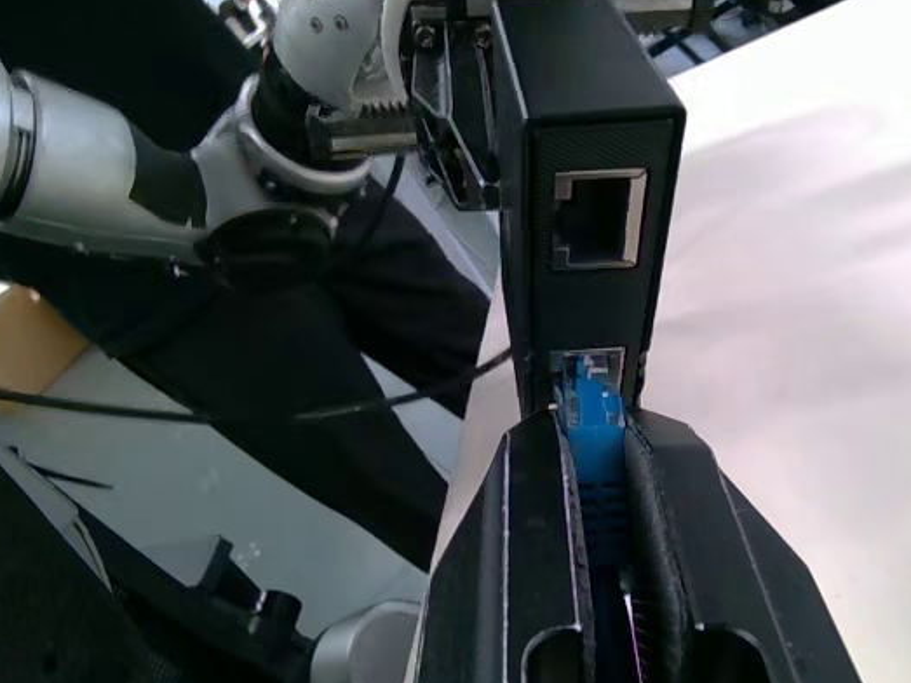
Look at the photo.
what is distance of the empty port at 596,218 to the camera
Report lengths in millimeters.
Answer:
86 millimeters.
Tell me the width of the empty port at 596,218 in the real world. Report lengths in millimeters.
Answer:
11 millimeters.
